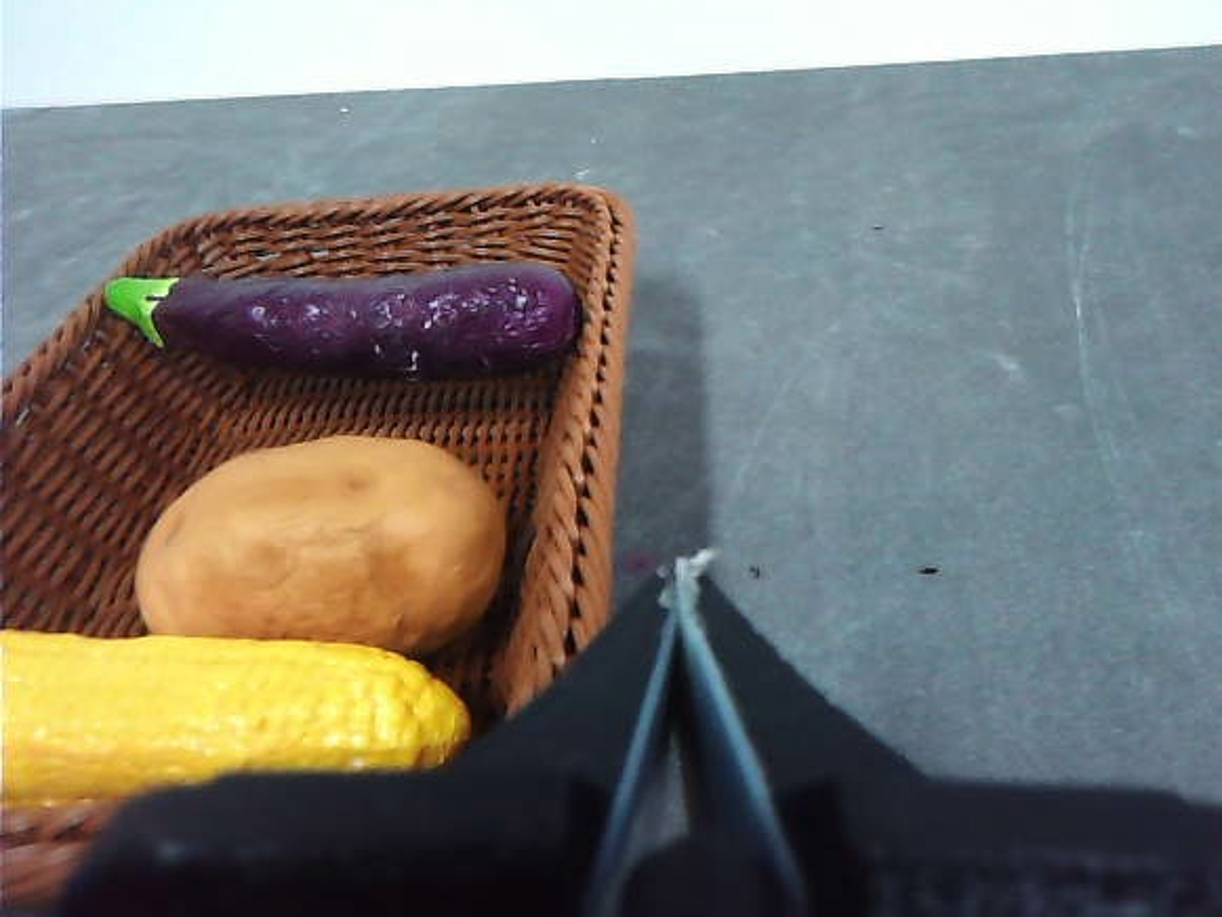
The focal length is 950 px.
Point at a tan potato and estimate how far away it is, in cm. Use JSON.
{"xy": [352, 539], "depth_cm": 22.3}
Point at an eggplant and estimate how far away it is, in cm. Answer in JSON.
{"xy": [478, 318], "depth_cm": 29.8}
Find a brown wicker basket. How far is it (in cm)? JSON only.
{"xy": [114, 421], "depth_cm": 31.1}
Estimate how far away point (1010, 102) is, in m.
0.604
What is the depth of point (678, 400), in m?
0.369
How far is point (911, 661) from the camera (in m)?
0.262
